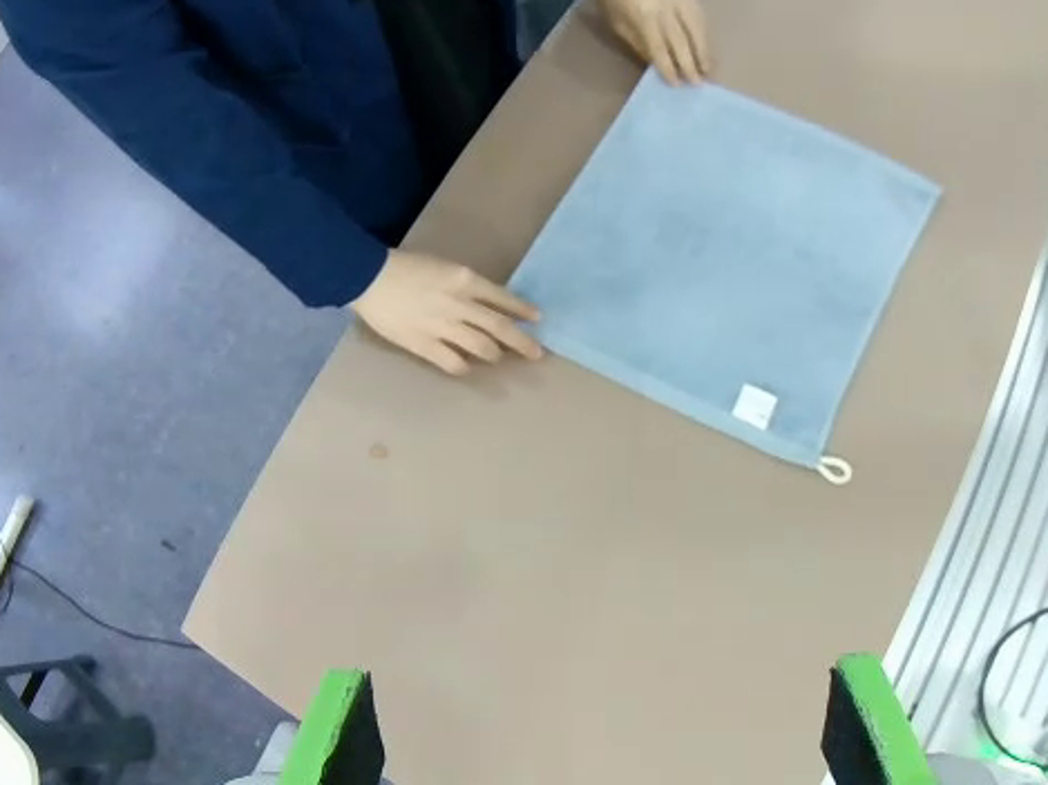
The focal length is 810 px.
**Question:** Suppose a sheet of paper hides the photo's right half. Would most of the white tag at (x=756, y=403) be hidden?
**Answer:** Yes

**Question:** If the robot grabbed at the view's centre and missed the towel at (x=729, y=269), which way should the next attempt move, left or right?
**Answer:** Right

